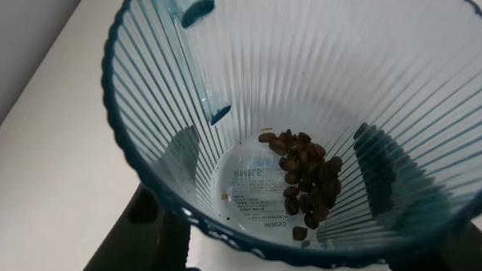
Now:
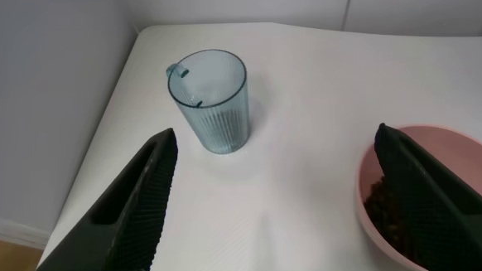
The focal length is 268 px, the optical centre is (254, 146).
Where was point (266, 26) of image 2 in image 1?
out of view
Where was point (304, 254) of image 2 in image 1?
out of view
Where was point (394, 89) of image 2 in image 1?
out of view
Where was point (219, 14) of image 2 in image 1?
out of view
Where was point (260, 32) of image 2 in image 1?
out of view
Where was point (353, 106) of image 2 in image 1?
out of view
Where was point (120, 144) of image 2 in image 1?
[33, 197]
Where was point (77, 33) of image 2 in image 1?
out of view
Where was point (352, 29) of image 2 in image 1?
out of view
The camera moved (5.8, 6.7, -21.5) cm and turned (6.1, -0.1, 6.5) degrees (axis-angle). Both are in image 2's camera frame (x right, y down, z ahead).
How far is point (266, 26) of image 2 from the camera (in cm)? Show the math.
Same point in image 1: out of view, so can't triangulate
Estimated depth ≈ 48.3 cm
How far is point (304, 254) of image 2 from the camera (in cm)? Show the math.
Same point in image 1: out of view, so can't triangulate
Estimated depth ≈ 28.7 cm
